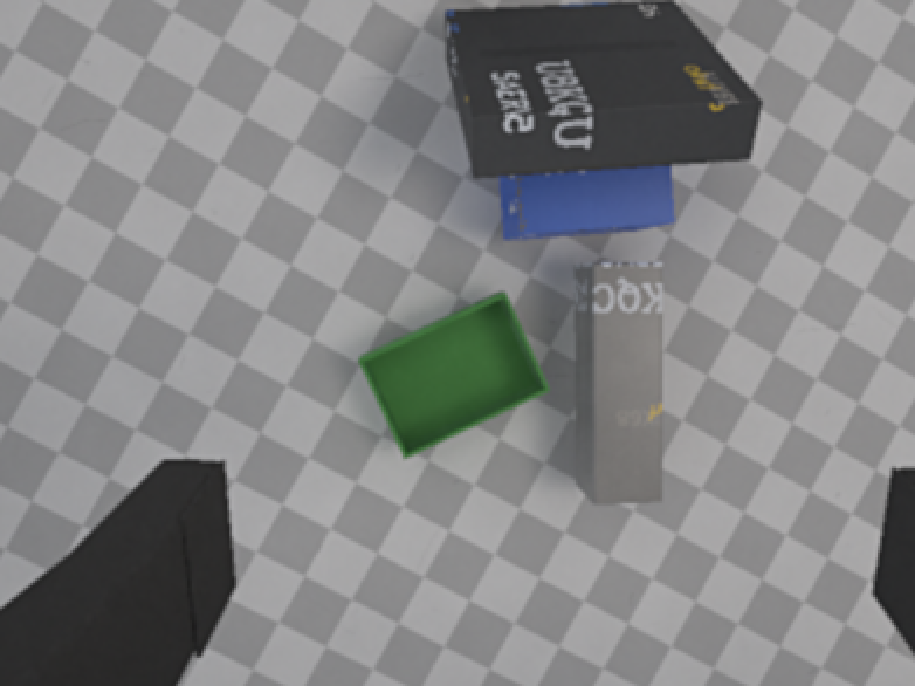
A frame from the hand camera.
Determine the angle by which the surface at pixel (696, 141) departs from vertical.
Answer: around 54 degrees
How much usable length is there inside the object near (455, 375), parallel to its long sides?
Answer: around 0.061 meters
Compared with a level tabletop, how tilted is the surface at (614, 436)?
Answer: around 0 degrees
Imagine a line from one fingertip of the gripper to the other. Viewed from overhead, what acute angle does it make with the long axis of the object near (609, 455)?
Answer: around 89 degrees
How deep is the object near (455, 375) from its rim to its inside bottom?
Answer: around 0.021 meters
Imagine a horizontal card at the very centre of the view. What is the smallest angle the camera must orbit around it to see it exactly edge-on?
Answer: around 85 degrees
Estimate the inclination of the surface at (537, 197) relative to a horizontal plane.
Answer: around 0 degrees
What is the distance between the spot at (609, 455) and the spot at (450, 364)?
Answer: around 0.076 meters
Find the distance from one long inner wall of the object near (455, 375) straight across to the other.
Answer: around 0.040 meters
